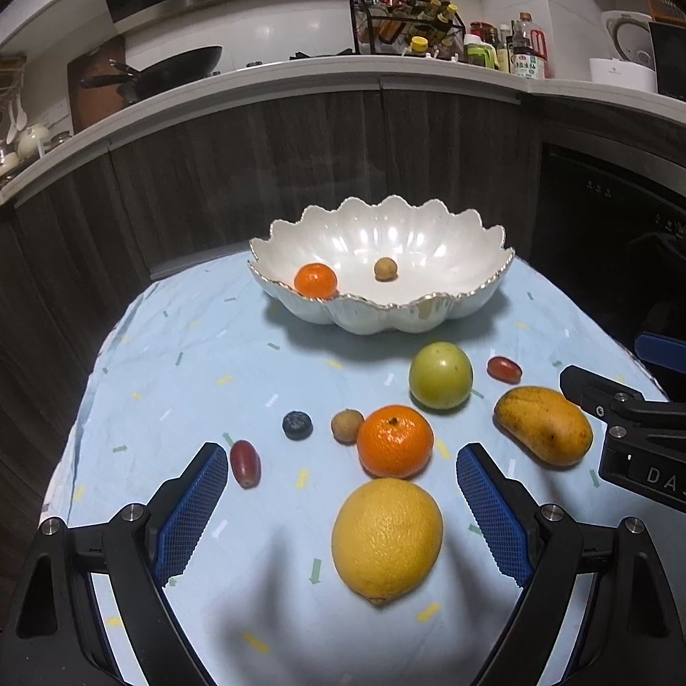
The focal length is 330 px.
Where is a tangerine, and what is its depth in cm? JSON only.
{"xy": [393, 439], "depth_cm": 18.1}
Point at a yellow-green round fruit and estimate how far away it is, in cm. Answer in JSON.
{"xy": [440, 368], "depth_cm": 21.4}
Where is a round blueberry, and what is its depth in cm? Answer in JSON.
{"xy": [297, 425], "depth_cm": 22.3}
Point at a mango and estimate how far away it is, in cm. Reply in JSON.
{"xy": [549, 425], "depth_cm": 17.4}
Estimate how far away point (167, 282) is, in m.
0.446
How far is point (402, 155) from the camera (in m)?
0.598
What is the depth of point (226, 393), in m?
0.264
